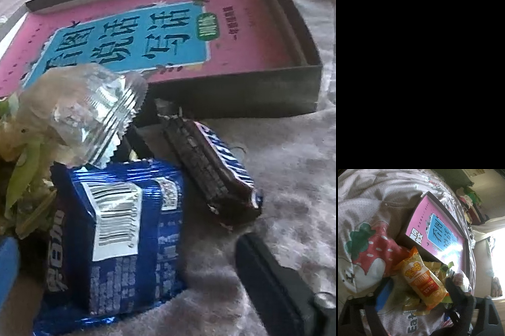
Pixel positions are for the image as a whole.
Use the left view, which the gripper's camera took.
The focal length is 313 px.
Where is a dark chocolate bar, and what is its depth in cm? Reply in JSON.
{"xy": [207, 172], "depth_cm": 13.7}
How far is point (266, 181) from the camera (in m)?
0.149
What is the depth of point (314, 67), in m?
0.142
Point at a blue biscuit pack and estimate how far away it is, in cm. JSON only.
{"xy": [121, 243], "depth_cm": 11.0}
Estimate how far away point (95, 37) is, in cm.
29.4
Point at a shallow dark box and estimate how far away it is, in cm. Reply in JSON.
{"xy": [299, 35], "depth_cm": 18.1}
